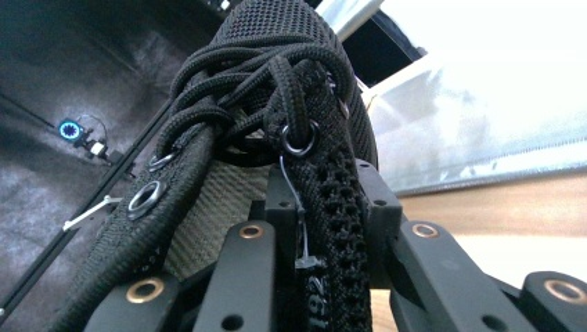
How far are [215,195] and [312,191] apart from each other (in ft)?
0.123

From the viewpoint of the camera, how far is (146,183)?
0.276ft

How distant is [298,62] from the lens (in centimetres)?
9.2

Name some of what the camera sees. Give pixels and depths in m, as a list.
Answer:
- metal eyelet (298, 141): 0.083 m

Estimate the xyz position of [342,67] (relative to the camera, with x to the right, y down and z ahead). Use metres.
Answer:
(0.016, -0.032, 0.095)

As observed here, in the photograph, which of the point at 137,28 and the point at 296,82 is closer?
the point at 296,82

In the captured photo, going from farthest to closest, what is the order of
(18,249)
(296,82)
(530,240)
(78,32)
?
(78,32) > (18,249) > (530,240) > (296,82)

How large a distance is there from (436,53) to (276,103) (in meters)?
0.498

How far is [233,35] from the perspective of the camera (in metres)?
0.129

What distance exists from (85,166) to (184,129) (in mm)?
1310

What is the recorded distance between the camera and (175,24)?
1.396 metres

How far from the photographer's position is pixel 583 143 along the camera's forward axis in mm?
226

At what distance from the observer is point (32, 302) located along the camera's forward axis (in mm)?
1045

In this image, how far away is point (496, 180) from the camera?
269 millimetres

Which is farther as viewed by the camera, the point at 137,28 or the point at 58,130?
the point at 137,28

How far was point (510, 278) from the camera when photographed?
216mm

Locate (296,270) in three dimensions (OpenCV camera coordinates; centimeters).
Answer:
(0.1, 2.7, 7.9)

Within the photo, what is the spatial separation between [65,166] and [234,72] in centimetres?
131.6
